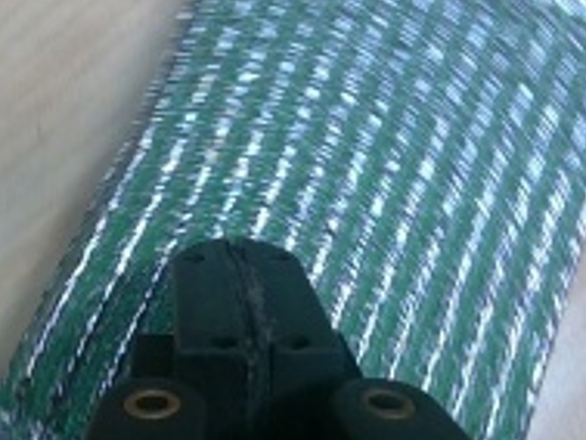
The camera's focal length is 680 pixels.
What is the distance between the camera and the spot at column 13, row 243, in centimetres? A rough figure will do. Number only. 12
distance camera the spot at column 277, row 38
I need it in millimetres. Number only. 149
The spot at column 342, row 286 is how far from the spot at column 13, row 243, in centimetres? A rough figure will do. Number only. 6
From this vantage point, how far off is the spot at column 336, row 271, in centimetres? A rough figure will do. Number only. 14
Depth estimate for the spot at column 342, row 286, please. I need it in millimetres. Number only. 135
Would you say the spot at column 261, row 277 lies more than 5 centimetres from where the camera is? Yep
